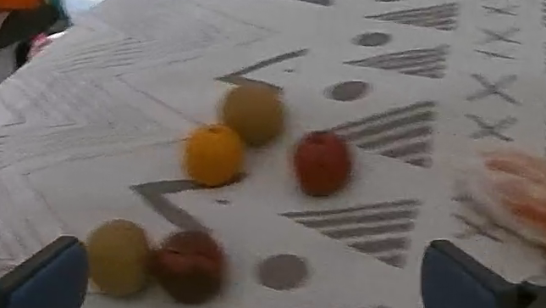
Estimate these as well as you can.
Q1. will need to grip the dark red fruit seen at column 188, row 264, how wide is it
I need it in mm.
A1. about 26 mm

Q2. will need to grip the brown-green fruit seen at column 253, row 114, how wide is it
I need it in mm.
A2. about 29 mm

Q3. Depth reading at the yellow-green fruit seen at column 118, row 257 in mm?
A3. about 212 mm

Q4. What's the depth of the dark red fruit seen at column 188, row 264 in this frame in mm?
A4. about 207 mm

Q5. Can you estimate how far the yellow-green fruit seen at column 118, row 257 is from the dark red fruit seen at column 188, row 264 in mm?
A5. about 25 mm

